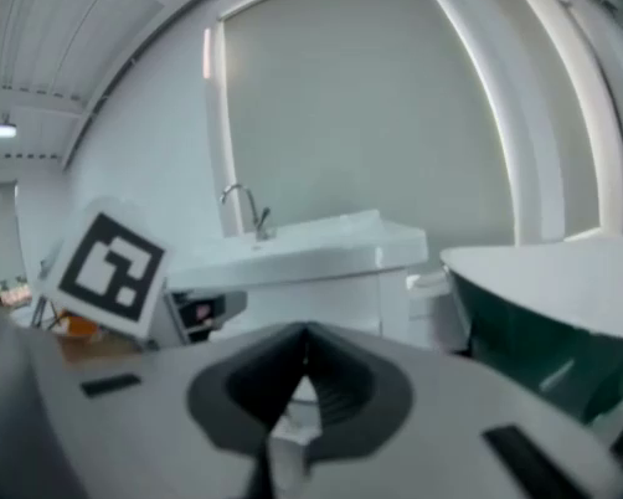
[INFO] distance from camera to the spot at pixel (421,134): 73 centimetres.
[INFO] measured depth of the spot at pixel (258,140): 92 centimetres.
[INFO] distance camera to the spot at pixel (298,152): 89 centimetres.
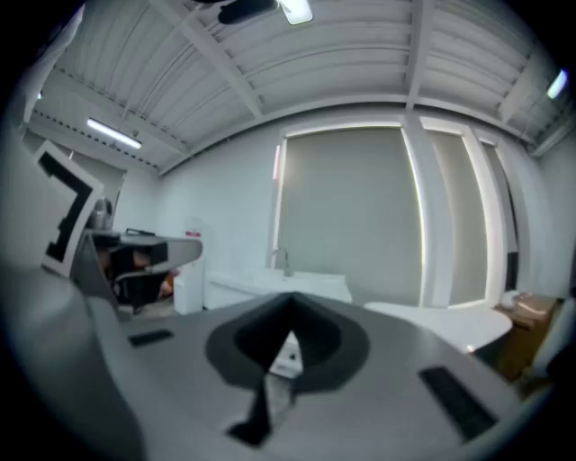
[INFO] distance from camera to the spot at pixel (336,258): 125 centimetres.
[INFO] measured depth of the spot at pixel (292,275): 118 centimetres.
[INFO] distance camera to the spot at pixel (270,279): 113 centimetres.
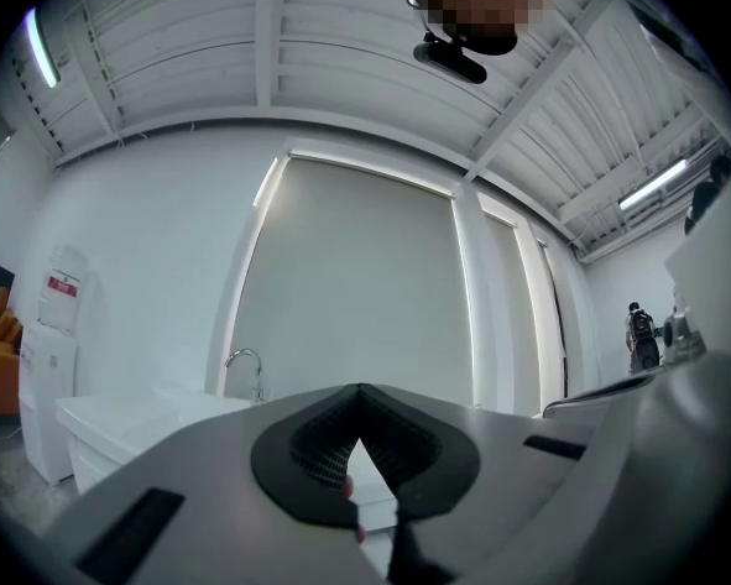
[INFO] distance from camera to the spot at pixel (210,307): 68 centimetres.
[INFO] measured depth of the spot at pixel (281,390): 80 centimetres.
[INFO] distance camera to the spot at pixel (412,165): 139 centimetres.
